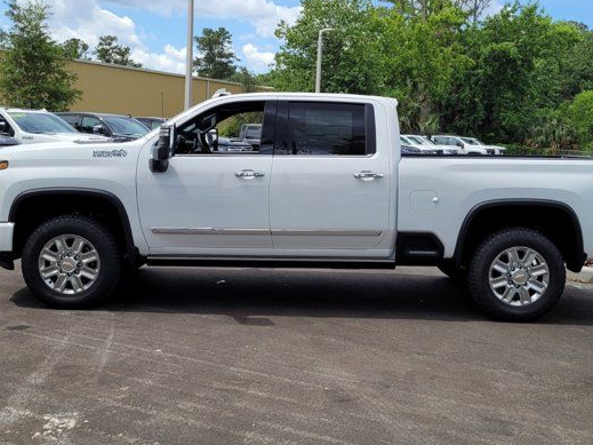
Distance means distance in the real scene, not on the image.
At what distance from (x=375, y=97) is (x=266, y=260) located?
1.79 m

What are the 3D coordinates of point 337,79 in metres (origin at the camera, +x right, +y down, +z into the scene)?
(2.09, -7.27, 37.39)

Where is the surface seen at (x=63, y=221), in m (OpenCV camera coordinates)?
(-2.06, -0.01, 6.57)

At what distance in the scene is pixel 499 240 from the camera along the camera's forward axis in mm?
6465

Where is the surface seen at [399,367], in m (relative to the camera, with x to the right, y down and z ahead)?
(0.72, 1.01, 5.17)

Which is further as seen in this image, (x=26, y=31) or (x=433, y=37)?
(x=433, y=37)

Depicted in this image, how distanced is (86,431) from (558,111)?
221 ft

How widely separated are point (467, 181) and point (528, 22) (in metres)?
46.7

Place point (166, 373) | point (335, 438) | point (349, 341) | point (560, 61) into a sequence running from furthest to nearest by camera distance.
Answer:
point (560, 61), point (349, 341), point (166, 373), point (335, 438)

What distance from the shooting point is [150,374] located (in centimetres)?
491

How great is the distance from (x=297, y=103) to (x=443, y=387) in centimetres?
296

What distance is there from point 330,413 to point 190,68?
20.3 metres

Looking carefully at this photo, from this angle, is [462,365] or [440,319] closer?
[462,365]

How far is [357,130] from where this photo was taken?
21.5 ft

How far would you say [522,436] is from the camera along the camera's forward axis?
4.04 metres

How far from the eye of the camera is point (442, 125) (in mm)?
55902

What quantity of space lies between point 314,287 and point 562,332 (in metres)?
2.61

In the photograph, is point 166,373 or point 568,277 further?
point 568,277

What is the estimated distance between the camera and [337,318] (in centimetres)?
653

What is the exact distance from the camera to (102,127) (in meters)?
18.1

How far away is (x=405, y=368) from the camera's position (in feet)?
16.9

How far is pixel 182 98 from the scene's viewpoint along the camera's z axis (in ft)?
163

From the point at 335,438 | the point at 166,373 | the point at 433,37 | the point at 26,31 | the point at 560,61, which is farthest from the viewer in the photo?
the point at 560,61
